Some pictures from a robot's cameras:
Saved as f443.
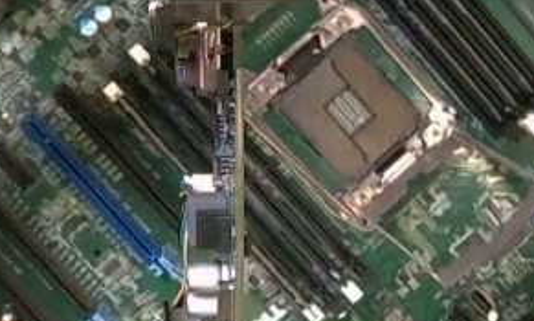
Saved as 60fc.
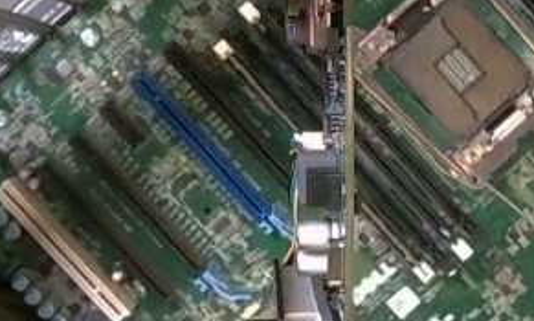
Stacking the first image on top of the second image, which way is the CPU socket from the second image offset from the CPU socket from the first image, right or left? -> right
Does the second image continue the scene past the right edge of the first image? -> no
